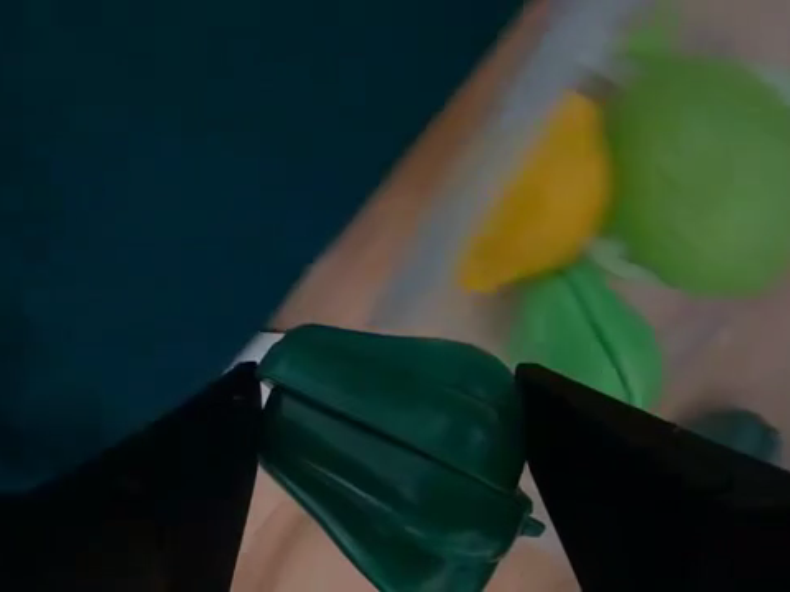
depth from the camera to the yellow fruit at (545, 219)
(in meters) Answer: 0.142 m
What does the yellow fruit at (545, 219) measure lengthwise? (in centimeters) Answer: 5.0 cm
